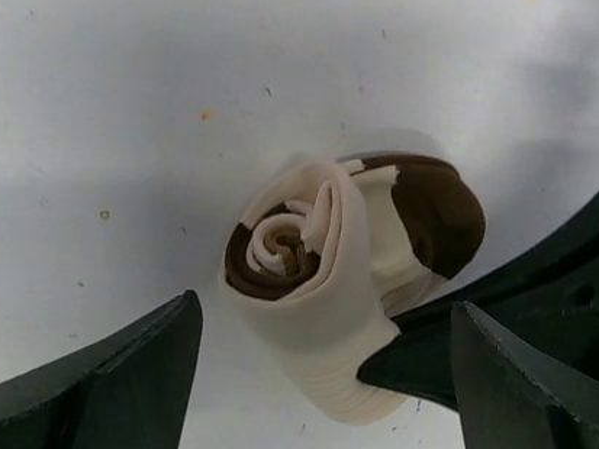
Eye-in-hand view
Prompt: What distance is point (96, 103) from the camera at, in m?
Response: Around 0.168 m.

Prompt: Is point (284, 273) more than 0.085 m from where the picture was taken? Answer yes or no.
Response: Yes.

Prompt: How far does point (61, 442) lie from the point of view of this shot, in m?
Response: Around 0.080 m.

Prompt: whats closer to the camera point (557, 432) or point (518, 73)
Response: Point (557, 432).

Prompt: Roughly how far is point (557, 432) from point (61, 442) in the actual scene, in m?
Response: Around 0.067 m.

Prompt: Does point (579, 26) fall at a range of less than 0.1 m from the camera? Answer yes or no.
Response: No.

